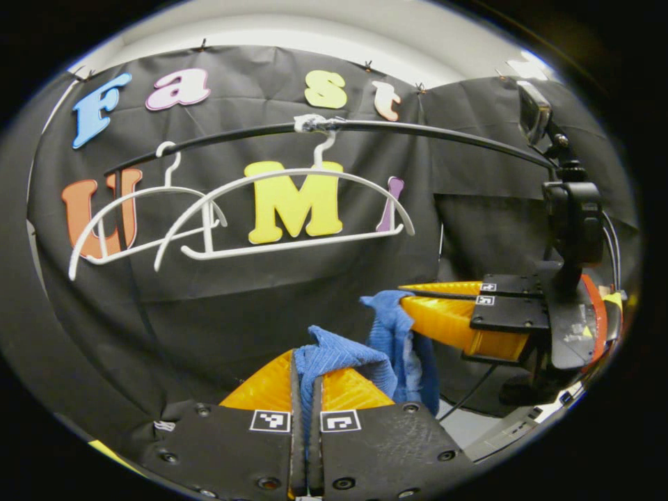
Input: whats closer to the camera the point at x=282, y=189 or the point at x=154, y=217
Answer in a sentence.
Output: Of the point at x=282, y=189 and the point at x=154, y=217, nearest the camera position is the point at x=154, y=217.
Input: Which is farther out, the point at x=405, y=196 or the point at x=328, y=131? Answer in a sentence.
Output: Comparing the point at x=328, y=131 and the point at x=405, y=196, the more distant object is the point at x=405, y=196.
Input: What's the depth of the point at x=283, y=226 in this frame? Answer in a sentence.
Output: The camera sees the point at x=283, y=226 at a depth of 70.3cm.
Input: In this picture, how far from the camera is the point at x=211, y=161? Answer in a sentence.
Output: The point at x=211, y=161 appears at a camera distance of 52.0cm.
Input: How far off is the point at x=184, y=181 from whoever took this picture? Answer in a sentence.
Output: The point at x=184, y=181 is at a depth of 49.5cm.
